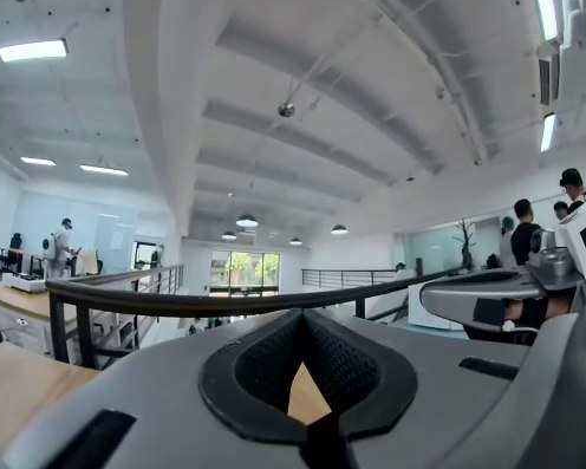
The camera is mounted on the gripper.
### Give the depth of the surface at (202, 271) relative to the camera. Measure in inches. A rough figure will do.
241 in

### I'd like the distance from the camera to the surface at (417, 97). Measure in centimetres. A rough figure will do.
200 cm

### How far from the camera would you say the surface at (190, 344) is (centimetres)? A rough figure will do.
7 cm

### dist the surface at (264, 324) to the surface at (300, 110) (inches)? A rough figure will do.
135 in

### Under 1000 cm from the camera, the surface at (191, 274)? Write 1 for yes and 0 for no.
1

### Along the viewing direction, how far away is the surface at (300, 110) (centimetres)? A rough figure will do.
270 cm

